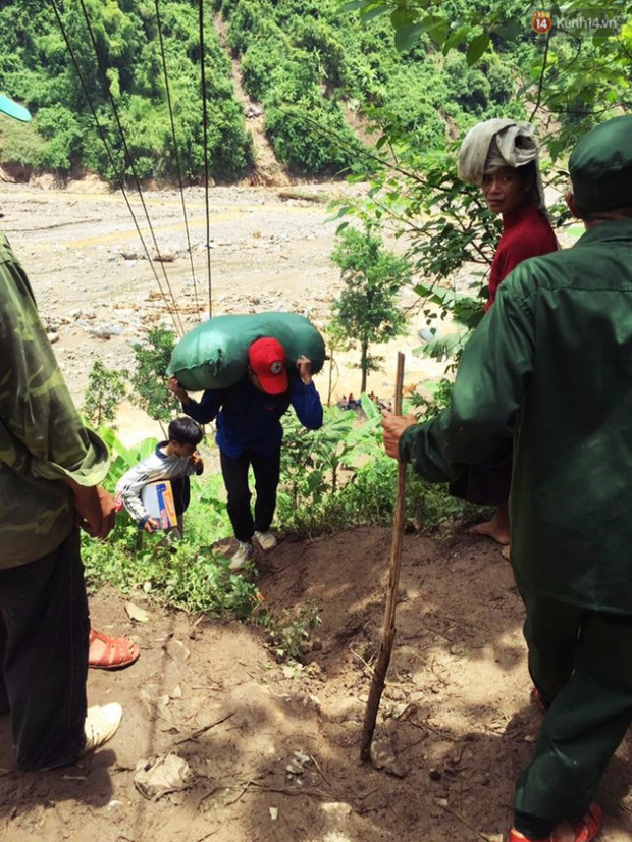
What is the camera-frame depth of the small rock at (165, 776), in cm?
224.2
